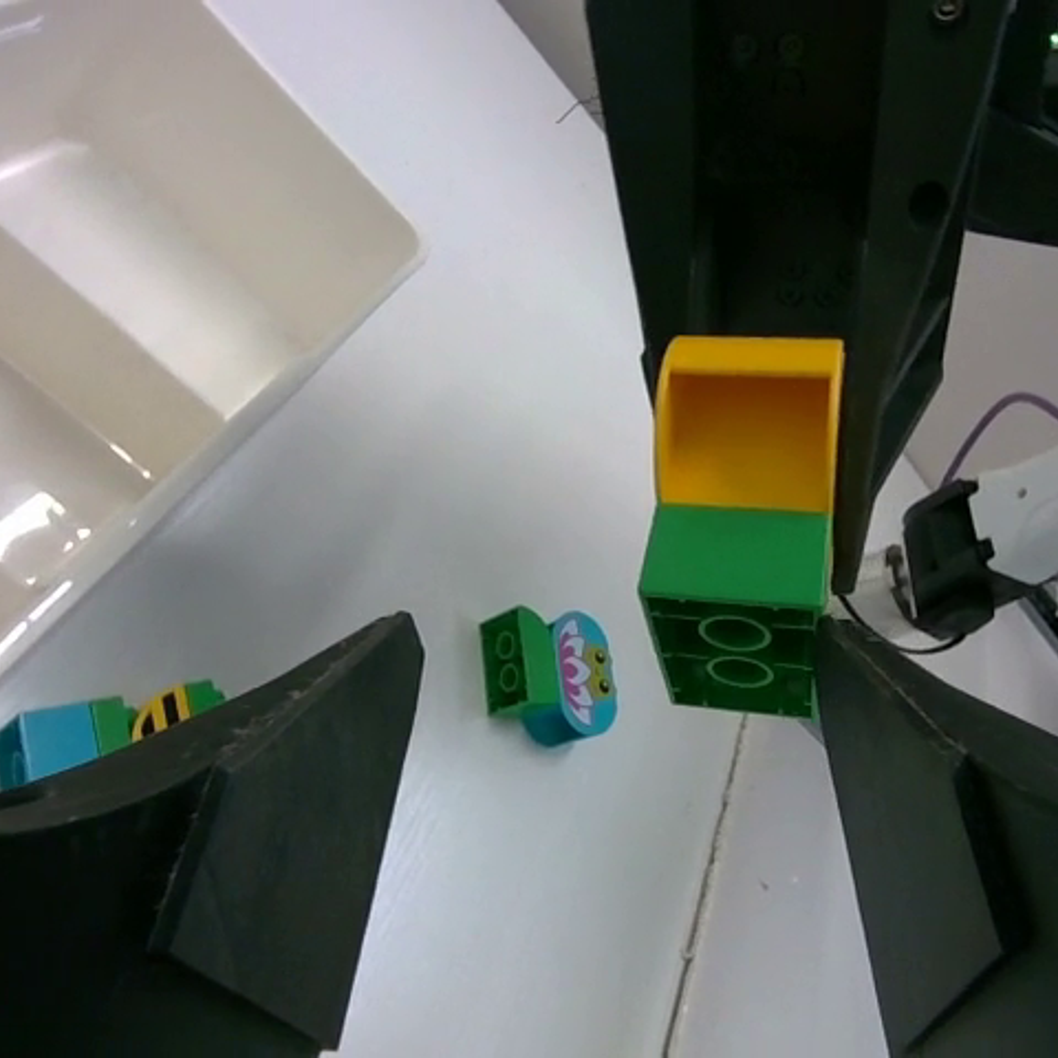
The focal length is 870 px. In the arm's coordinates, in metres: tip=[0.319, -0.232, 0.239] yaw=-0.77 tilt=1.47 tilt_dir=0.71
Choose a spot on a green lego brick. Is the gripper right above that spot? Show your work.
Green lego brick: pixel (519, 660)
Going straight down, the gripper lands at: (161, 855)
Gap right in the image ≈ 0.127 m
Gap up in the image ≈ 0.105 m
Image right, in the arm's axes = (cos(yaw), sin(yaw)) = (cos(-0.77), sin(-0.77)) = (0.718, -0.696)
Image up, in the arm's axes = (-sin(yaw), cos(yaw)) = (0.696, 0.718)
Move = gap right × image right + gap up × image up = 0.127 × (0.718, -0.696) + 0.105 × (0.696, 0.718) = (0.164, -0.013) m
Goal = tip + move = (0.319, -0.232) + (0.164, -0.013) = (0.483, -0.245) m
Distance to move = √(0.164² + (-0.013)²) = 0.165 m
Lined up (within 0.02 m)? 0.165 ≥ 0.02, so no
